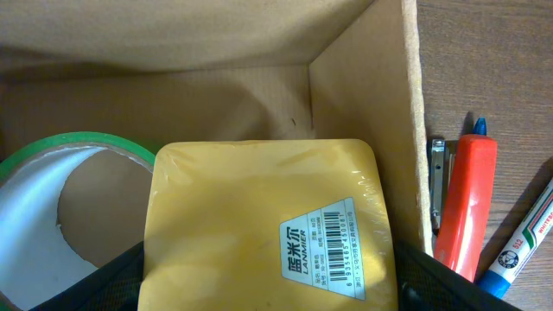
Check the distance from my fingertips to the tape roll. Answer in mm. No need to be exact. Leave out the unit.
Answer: 124
